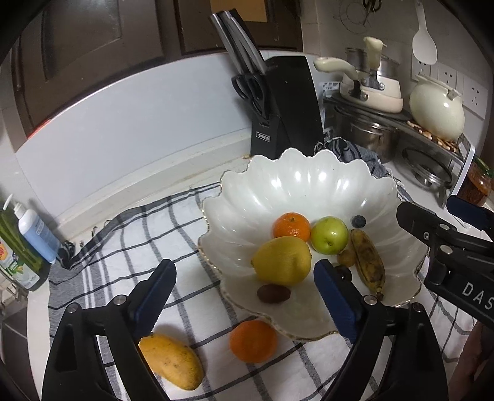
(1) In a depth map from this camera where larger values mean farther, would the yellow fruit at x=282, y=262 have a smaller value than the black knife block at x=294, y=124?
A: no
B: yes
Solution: B: yes
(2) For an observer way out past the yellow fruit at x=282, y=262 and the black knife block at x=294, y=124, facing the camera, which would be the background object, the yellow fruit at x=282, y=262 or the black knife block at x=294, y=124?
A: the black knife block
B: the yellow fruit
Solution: B: the yellow fruit
